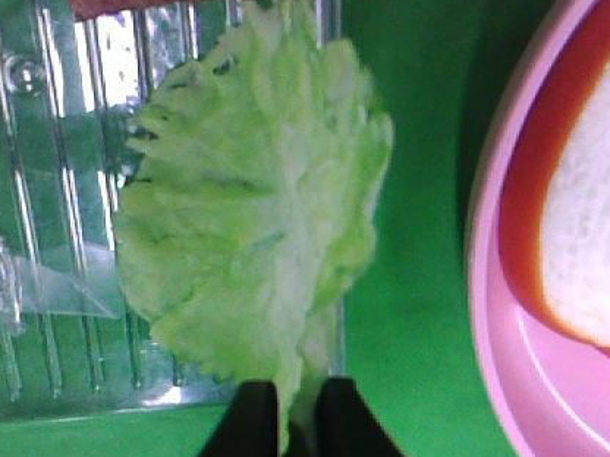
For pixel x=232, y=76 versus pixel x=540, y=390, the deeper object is pixel x=540, y=390.
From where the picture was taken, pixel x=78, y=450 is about twenty centimetres away.
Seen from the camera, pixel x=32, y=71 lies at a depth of seventeen centimetres.
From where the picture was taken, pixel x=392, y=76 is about eighteen centimetres away.
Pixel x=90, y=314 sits nineteen centimetres from the camera.
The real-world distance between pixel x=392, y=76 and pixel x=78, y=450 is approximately thirteen centimetres.
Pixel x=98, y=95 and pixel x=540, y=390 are fourteen centimetres apart.
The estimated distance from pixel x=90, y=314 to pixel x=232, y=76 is seven centimetres.
